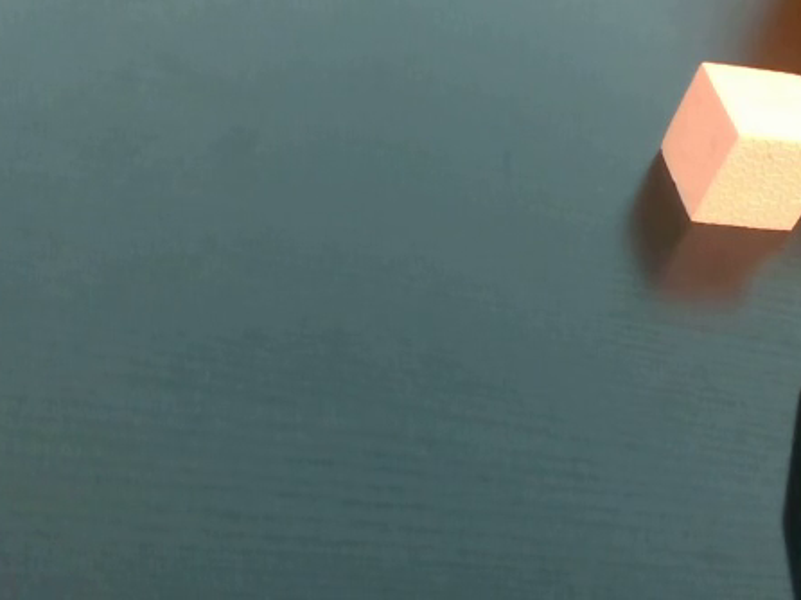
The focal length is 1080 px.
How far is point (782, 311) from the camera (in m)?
0.33
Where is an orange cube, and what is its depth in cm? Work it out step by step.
Pixel: (751, 133)
Opposite edges: (743, 225), (762, 70)
Span in pixels = sqrt((762 - 743)^2 + (225 - 70)^2) = 156 px
Real span ≈ 5.2 cm
Distance = focal length * real span / span in pixels = 1080 * 5.2 / 156 = 36.0 cm
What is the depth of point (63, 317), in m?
0.26
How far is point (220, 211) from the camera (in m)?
0.30
